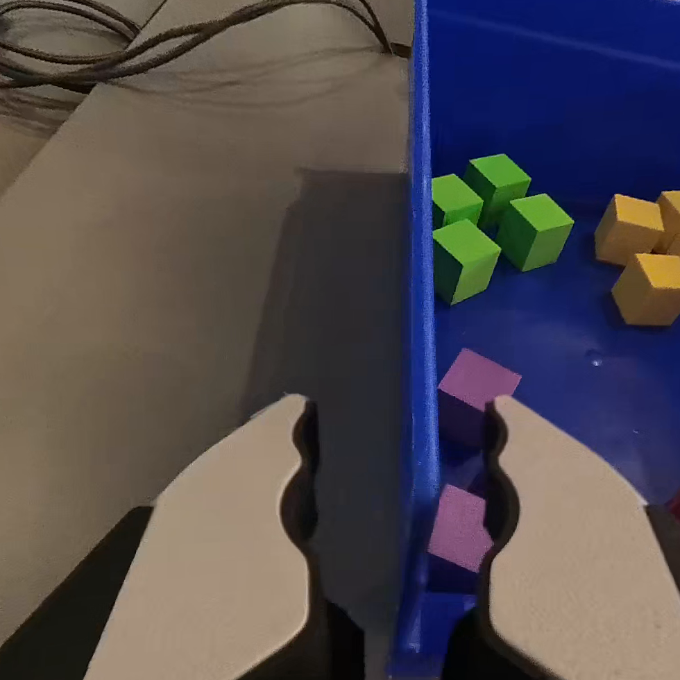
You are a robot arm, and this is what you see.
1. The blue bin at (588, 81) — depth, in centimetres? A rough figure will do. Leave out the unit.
31
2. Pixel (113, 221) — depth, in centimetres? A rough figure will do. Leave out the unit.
29
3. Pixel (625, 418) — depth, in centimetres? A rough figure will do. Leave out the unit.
24
